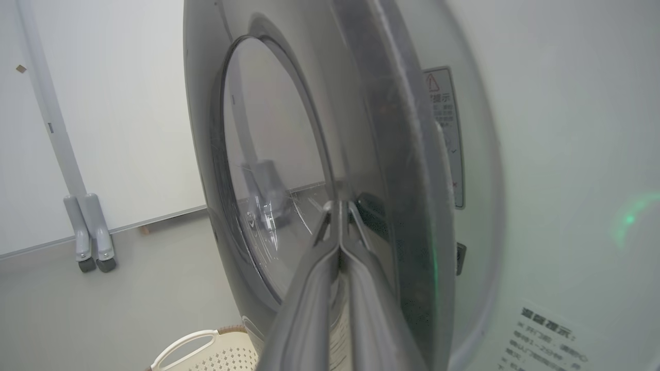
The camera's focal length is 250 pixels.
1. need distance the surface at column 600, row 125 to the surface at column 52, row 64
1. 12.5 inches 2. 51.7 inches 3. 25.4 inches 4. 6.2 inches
2
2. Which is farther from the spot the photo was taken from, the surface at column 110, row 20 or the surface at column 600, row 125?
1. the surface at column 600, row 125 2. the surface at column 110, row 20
2
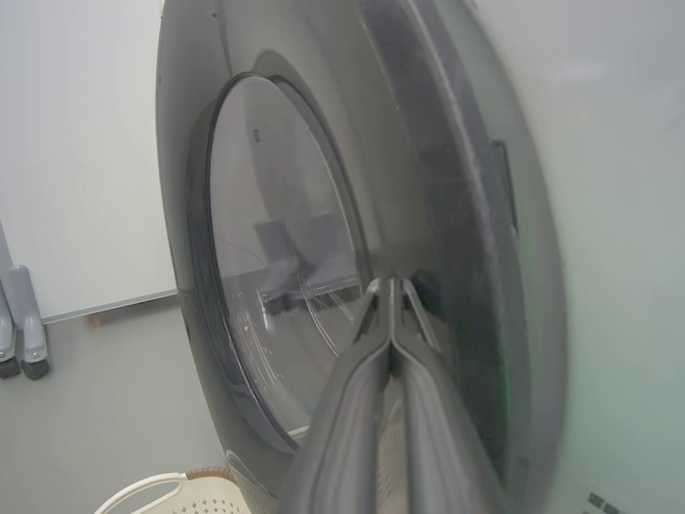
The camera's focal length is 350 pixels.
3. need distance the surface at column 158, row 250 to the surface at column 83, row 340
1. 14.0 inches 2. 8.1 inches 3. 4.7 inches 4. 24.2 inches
1
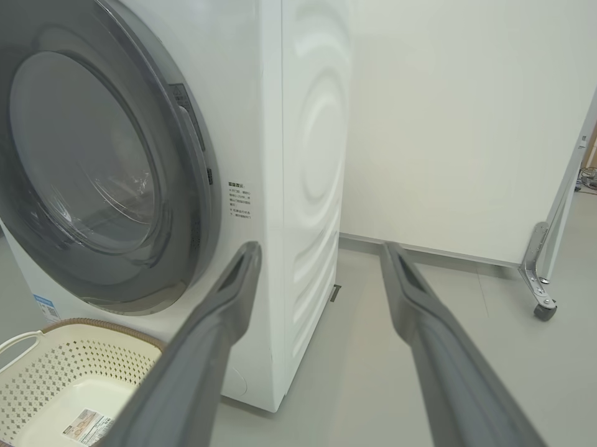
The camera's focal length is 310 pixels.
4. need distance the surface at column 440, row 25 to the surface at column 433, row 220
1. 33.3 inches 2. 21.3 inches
2
